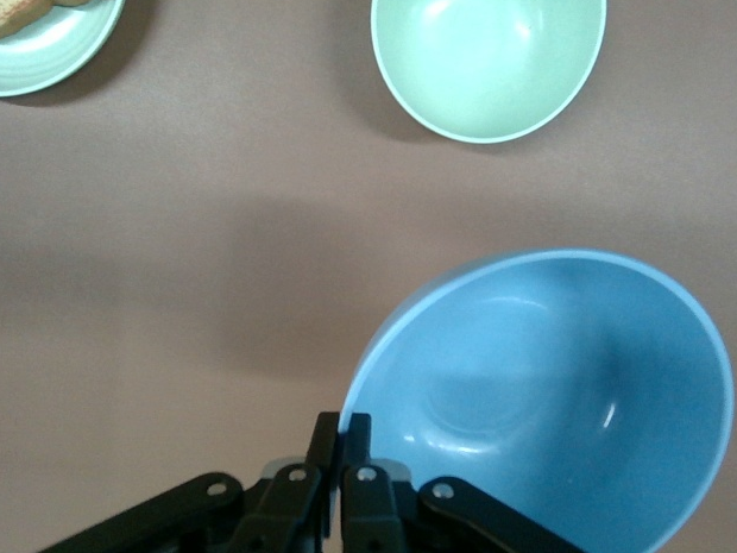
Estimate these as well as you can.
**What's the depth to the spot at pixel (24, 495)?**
Close to 398 millimeters.

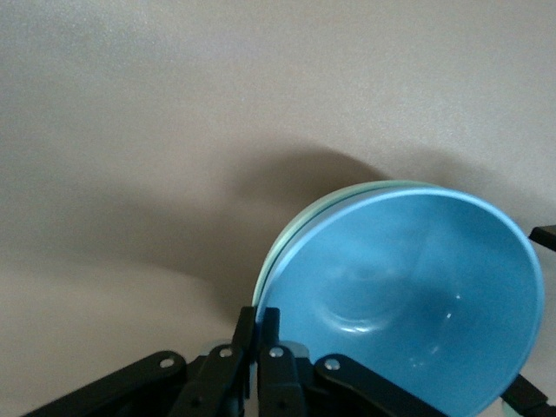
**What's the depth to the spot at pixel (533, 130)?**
Close to 201 millimeters.

